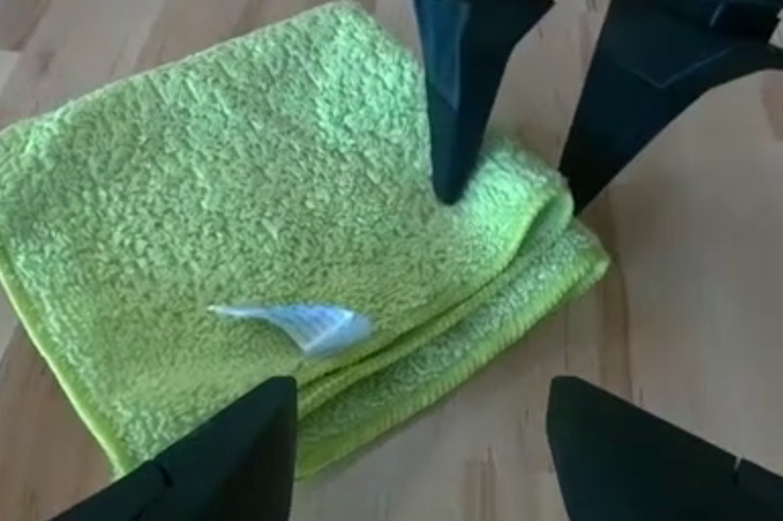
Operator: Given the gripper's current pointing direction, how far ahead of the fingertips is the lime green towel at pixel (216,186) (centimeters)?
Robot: Around 11.8cm.
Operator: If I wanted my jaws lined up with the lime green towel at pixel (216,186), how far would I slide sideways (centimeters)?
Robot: 6.2cm left.
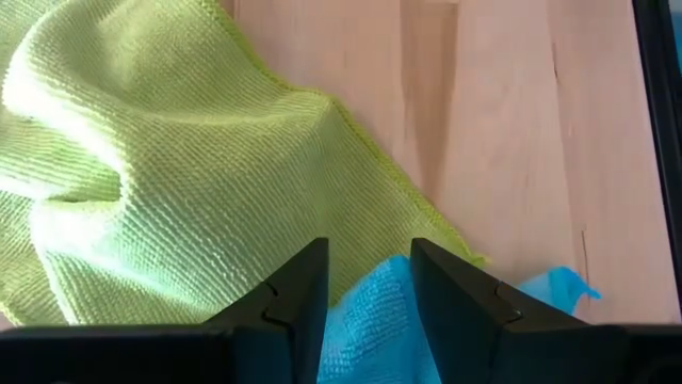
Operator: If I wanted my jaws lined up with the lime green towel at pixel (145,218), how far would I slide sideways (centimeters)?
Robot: 7.4cm left.
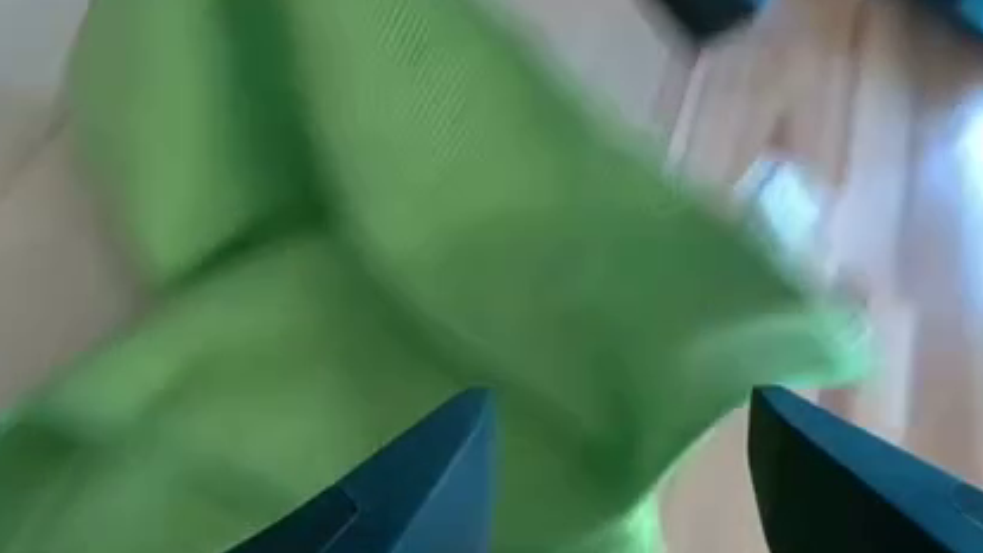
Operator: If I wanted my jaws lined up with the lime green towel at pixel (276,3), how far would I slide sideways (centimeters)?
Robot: 6.9cm left.
